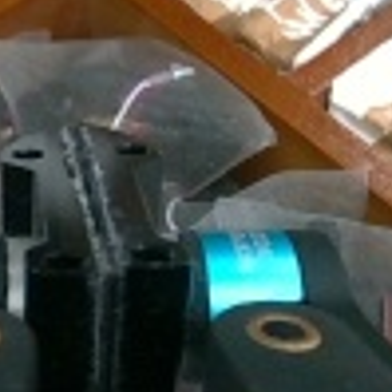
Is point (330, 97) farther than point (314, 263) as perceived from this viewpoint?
Yes

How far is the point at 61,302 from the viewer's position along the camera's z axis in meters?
0.09

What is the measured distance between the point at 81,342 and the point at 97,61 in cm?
10.5

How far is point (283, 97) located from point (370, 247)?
3.6 centimetres

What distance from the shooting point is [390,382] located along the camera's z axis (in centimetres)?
7.5

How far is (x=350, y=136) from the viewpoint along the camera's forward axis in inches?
6.72

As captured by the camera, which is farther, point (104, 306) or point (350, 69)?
point (350, 69)

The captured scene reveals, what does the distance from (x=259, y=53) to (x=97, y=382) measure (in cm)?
11.5

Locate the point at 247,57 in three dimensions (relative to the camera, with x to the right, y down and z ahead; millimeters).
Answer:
(9, -28, 182)

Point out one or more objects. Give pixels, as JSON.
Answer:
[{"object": "clear tea bags", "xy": [196, 100]}]

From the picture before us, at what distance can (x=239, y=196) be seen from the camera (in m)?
0.17

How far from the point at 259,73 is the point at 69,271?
9.9 cm

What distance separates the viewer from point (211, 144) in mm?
173

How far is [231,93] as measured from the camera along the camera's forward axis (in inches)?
7.00

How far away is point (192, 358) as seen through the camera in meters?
0.10

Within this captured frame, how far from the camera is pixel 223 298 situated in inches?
3.62

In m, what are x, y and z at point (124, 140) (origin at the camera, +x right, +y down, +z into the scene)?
(-0.010, -0.007, 0.119)
